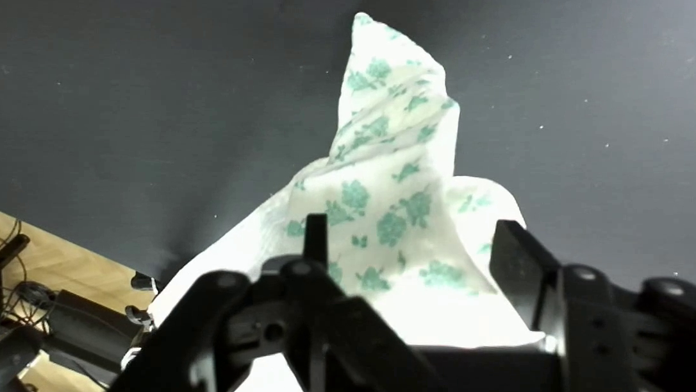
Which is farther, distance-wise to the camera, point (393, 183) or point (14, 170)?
point (14, 170)

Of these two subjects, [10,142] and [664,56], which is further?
[10,142]

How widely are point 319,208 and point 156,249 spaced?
33.0 cm

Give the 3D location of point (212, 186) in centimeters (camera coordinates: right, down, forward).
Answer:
(-12.0, -0.9, 41.0)

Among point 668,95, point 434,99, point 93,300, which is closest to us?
point 434,99

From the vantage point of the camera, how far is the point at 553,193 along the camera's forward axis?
359 millimetres

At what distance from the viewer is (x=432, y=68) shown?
0.866 feet

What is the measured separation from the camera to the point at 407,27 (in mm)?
303

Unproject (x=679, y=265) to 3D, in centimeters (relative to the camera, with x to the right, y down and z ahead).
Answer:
(25.8, 5.4, 38.1)

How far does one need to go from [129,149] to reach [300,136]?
15.8 cm

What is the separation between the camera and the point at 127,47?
343 millimetres

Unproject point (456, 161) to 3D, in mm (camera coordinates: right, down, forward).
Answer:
(81, -26, 356)

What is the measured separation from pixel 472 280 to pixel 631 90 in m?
0.223

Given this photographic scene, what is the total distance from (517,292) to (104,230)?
44.1cm

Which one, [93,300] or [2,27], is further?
[93,300]

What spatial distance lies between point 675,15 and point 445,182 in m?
0.204

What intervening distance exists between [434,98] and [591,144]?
0.168 metres

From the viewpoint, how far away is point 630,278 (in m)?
0.396

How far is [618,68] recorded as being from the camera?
29.8 cm

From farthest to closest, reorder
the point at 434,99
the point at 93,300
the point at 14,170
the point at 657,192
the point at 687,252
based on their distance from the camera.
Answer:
the point at 93,300 > the point at 14,170 > the point at 687,252 > the point at 657,192 > the point at 434,99

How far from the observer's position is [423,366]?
80 millimetres

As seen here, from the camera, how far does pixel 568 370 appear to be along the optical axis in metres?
0.082

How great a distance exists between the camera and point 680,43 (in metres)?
0.284
